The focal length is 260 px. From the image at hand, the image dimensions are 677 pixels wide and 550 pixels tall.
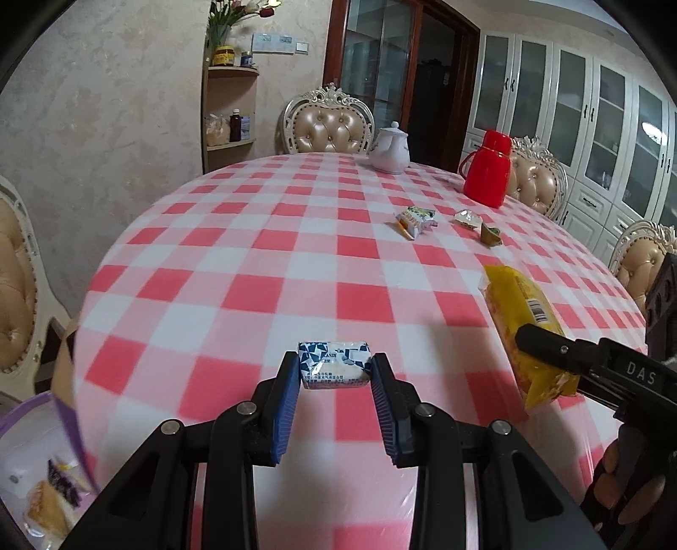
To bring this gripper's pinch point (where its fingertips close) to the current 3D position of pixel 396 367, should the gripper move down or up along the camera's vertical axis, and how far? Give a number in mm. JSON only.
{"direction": "down", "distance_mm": 29}

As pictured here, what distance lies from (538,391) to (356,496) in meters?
0.13

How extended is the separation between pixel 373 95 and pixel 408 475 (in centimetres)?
222.0

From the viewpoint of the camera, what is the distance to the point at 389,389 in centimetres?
8.7

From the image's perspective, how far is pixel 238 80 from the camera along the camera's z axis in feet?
3.02

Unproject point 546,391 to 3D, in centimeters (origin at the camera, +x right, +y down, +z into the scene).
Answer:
(12.1, 5.8, 10.3)

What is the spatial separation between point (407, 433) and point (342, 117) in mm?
1592

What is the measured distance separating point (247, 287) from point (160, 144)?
0.92m

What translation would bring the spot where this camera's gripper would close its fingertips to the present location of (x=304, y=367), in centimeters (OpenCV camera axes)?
(-1.4, 0.1, -1.5)

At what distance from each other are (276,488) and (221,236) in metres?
0.33

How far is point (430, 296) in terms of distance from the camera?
11.25 inches

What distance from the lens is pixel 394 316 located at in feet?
0.84

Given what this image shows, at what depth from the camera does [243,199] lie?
47.1cm

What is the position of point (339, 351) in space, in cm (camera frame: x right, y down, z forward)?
(0.2, 2.9, 12.1)

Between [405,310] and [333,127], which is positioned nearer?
[405,310]

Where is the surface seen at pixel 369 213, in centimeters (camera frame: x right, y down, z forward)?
(6.4, -14.1, 46.2)

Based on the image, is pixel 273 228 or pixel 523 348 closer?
pixel 523 348

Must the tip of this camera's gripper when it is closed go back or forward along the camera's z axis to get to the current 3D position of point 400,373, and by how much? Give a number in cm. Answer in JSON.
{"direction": "forward", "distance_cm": 7.1}

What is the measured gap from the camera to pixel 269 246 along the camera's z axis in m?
0.34

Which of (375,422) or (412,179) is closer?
(375,422)

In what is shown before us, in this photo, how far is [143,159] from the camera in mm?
703

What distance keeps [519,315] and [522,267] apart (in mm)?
307

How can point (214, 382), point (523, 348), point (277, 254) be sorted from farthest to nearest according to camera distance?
point (277, 254), point (214, 382), point (523, 348)

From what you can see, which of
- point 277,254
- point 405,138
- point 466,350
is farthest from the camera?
point 405,138

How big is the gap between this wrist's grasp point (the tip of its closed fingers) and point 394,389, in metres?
0.05

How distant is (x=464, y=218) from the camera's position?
476 millimetres

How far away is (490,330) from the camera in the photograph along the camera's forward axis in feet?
0.81
